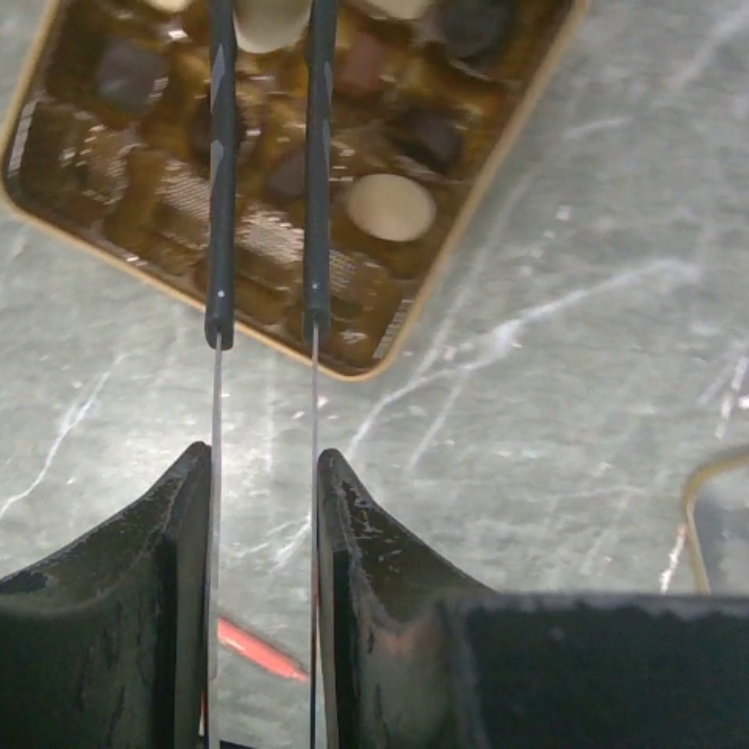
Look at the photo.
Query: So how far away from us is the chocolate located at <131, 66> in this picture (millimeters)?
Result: approx. 267 millimeters
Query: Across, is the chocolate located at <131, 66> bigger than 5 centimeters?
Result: no
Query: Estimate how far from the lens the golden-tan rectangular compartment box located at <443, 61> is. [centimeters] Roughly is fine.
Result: approx. 26 centimeters
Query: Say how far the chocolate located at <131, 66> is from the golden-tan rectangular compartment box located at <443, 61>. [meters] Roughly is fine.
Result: approx. 0.12 meters
